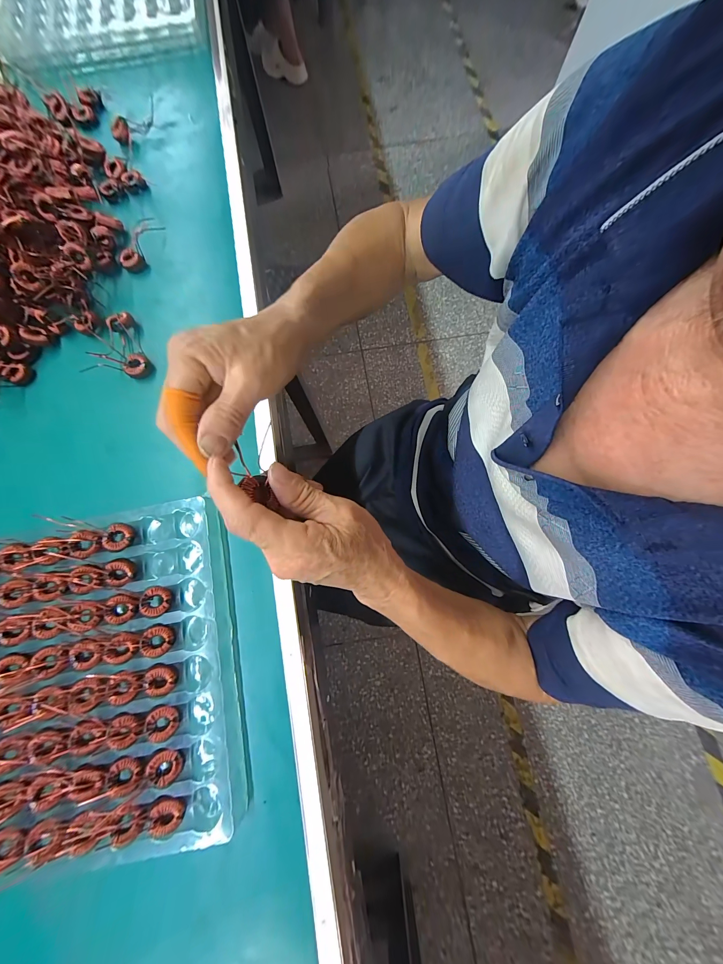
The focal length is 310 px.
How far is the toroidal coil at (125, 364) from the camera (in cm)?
34.7
